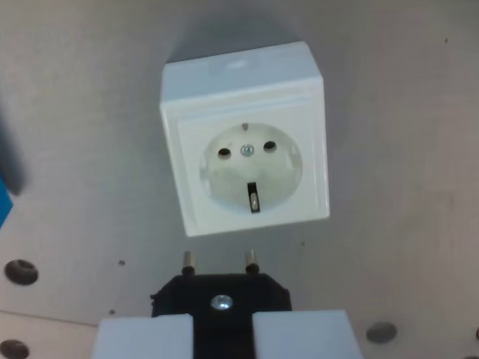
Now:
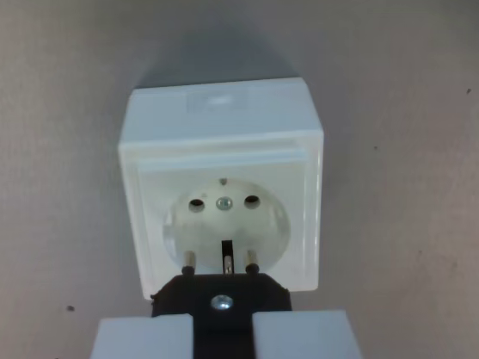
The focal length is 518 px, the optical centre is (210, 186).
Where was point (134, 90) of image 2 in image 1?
[166, 64]
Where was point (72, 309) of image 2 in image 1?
[123, 263]
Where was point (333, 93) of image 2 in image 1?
[332, 53]
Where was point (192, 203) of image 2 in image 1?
[220, 152]
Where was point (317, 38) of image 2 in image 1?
[314, 7]
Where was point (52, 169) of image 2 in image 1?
[100, 139]
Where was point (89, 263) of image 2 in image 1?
[135, 221]
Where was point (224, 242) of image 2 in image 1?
[249, 184]
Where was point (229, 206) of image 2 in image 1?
[251, 152]
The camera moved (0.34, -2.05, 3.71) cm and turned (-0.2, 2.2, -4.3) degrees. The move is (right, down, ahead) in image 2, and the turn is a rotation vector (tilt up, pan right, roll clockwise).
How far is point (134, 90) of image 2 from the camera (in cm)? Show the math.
Match in image 1: (166, 64)
Lens distortion: small
Without the rotation = (166, 64) rotated by (0.2, -2.2, 4.3) degrees = (155, 58)
Parallax in y = 58 - 90 = -32 px
Pixels from centre = 58 - 186 = -128 px
Depth = (focal length * move down - pixels from centre * move ahead) / parallax = (518 * (-2.05) - (-128) * 3.71) / (-32) = (-1061.9 - (-474.88)) / (-32) = -587.02 / (-32) = 18.3 cm
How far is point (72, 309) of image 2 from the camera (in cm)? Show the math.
Match in image 1: (123, 263)
Lens distortion: small
Without the rotation = (123, 263) rotated by (0.2, -2.2, 4.3) degrees = (97, 254)
Parallax in y = 254 - 309 = -55 px
Pixels from centre = 254 - 186 = 68 px
Depth = (focal length * move down - pixels from centre * move ahead) / parallax = (518 * (-2.05) - 68 * 3.71) / (-55) = (-1061.9 - 252.28) / (-55) = -1314.18 / (-55) = 23.9 cm
